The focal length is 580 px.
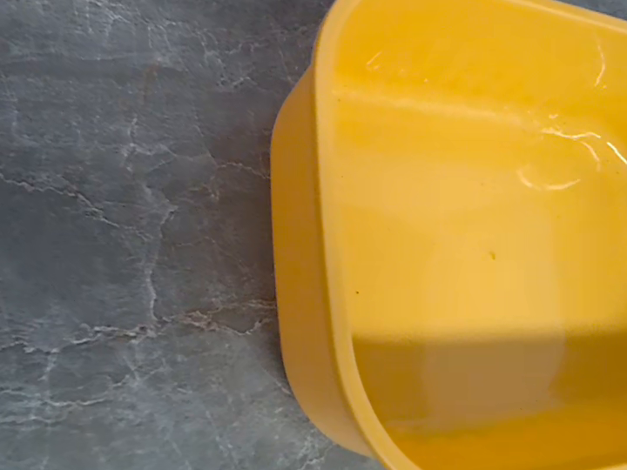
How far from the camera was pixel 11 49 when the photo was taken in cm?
19.5

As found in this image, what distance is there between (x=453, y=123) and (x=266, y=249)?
113 millimetres

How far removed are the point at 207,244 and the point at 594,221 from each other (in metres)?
0.21

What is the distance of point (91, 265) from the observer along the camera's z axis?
19.3 centimetres

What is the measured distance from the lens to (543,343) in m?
0.28

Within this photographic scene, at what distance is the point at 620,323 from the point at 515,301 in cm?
7.0

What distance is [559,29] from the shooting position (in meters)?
0.24

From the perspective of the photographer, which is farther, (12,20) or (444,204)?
(444,204)

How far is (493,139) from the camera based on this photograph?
0.951ft

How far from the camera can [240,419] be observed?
0.678ft

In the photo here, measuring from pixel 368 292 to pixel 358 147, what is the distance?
0.06 meters

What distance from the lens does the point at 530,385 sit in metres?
0.27

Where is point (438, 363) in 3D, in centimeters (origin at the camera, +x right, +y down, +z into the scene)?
(5.1, 5.1, 24.8)

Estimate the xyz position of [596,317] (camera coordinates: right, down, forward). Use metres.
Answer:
(0.138, 0.038, 0.298)

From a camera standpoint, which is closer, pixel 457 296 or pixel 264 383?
pixel 264 383

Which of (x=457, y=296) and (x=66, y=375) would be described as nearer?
(x=66, y=375)

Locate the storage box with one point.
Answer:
(297, 274)

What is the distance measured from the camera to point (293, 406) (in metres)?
0.22
